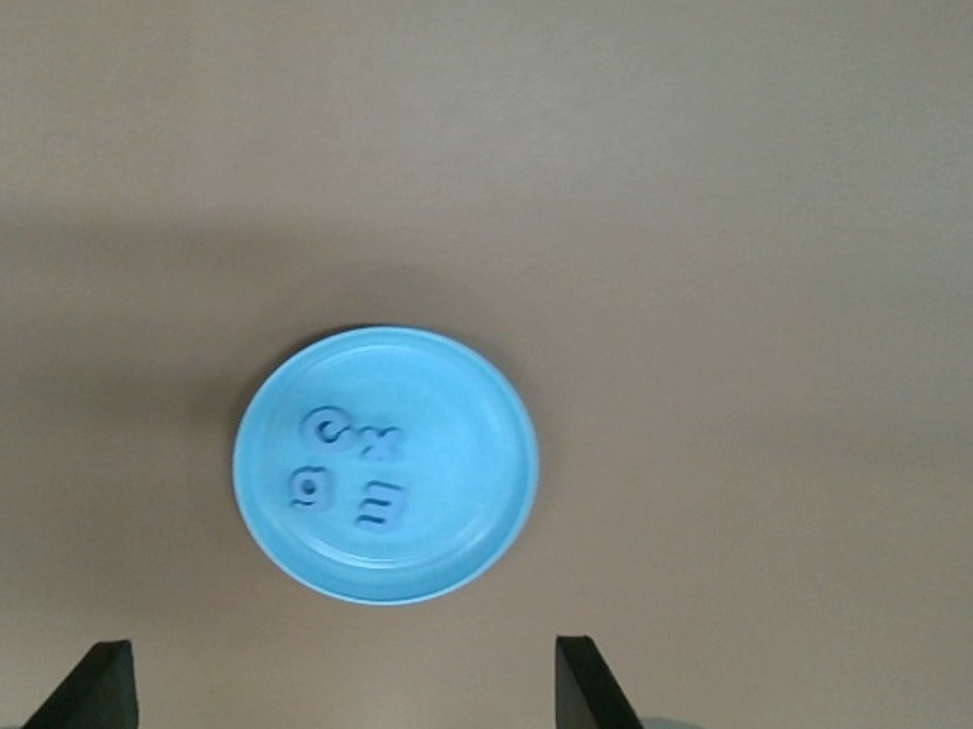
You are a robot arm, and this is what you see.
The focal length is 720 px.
The light blue plate located at (384, 462) — depth (centimeters)? Return JSON.
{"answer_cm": 48.8}
how much to nudge the hand left or right for the light blue plate located at (384, 462)
(Unit: centimeters) Return JSON. Positive means right.
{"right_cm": 0.9}
